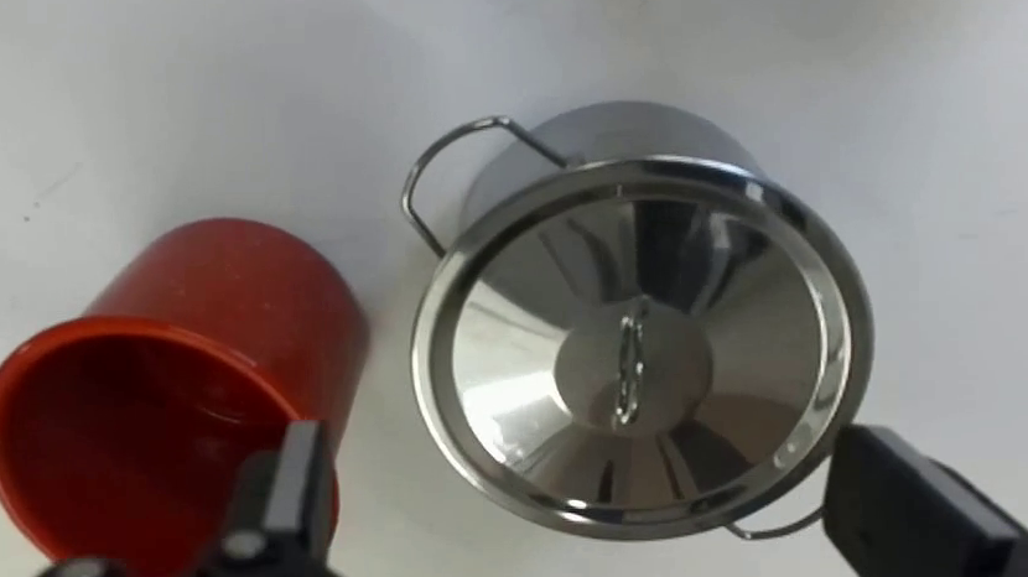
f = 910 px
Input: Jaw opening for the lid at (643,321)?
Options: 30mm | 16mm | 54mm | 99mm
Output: 99mm
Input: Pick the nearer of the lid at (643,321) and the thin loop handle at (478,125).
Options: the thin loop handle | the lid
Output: the lid
